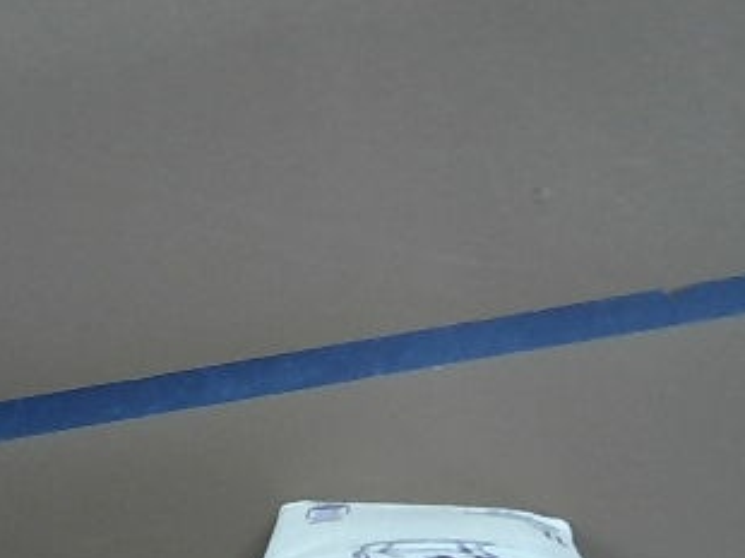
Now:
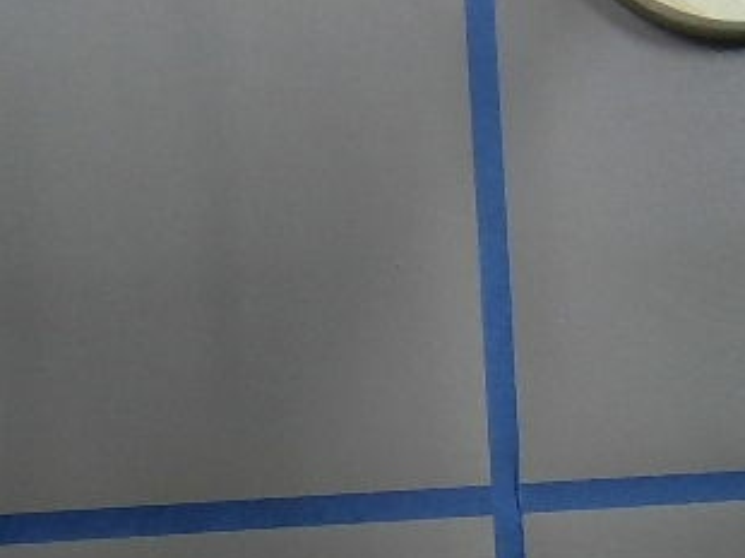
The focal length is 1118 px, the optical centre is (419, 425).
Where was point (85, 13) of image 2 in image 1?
out of view
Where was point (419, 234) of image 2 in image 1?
out of view
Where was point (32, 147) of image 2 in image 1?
out of view
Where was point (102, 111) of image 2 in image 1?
out of view
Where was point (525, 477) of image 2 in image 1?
out of view
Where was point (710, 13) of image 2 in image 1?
out of view
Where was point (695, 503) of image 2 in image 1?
[0, 442]
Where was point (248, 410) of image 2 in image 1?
out of view
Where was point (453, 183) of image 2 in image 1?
out of view
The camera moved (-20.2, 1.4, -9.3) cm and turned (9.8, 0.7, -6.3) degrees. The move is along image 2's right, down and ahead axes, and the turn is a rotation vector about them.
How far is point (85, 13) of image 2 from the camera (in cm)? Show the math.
Match in image 1: out of view, so can't triangulate
Estimated depth ≈ 36.2 cm
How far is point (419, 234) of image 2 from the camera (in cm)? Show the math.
Match in image 1: out of view, so can't triangulate
Estimated depth ≈ 36.5 cm
